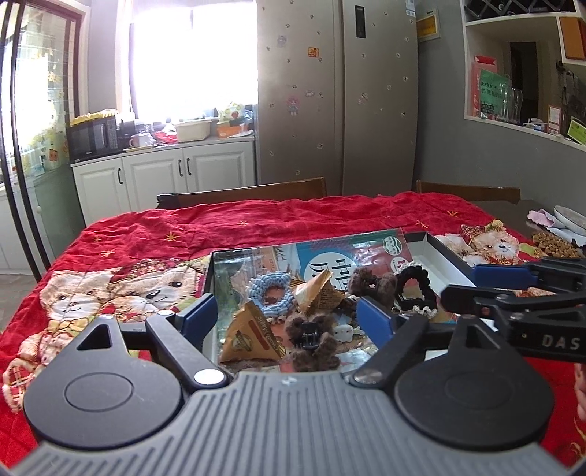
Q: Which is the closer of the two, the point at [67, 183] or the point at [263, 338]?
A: the point at [263, 338]
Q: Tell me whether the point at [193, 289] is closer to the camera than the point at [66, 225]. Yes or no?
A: yes
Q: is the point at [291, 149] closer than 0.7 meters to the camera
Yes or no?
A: no
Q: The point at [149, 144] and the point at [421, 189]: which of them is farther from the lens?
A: the point at [149, 144]
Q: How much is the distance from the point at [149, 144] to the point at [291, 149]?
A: approximately 1.00 meters
